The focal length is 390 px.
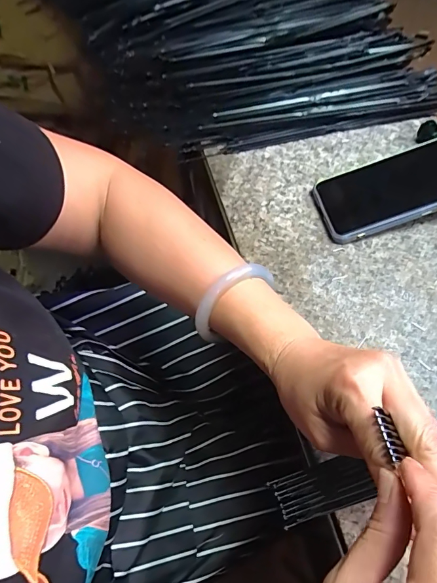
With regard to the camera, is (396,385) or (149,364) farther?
(149,364)

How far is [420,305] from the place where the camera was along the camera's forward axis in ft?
1.053

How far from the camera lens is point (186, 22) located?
52.9 cm

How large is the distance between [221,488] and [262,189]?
319 mm

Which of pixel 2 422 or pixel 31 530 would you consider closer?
pixel 31 530

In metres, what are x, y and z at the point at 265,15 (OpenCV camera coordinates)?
(0.064, -0.302, 0.524)

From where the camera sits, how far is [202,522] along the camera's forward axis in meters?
0.360

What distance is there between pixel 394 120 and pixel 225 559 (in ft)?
1.643

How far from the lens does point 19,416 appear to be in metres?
0.213

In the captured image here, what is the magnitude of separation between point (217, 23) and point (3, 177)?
15.35 inches

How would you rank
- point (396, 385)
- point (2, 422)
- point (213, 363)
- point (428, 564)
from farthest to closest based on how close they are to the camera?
point (213, 363)
point (2, 422)
point (396, 385)
point (428, 564)

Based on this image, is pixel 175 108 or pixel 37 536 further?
pixel 175 108

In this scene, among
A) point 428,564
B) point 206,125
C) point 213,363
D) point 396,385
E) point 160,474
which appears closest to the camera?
point 428,564

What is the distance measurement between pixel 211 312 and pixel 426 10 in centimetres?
66.0

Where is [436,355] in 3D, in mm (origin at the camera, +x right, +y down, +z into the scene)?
(181, 56, 293)

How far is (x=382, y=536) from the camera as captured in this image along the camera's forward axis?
0.132m

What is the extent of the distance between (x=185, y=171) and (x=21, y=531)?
0.381 metres

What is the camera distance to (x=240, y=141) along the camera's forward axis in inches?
18.28

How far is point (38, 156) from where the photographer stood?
270 millimetres

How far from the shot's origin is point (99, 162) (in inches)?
12.44

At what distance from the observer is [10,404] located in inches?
8.31

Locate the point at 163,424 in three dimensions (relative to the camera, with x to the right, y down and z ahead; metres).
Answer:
(-0.060, 0.161, 0.432)

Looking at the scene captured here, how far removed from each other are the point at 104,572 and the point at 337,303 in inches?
12.83
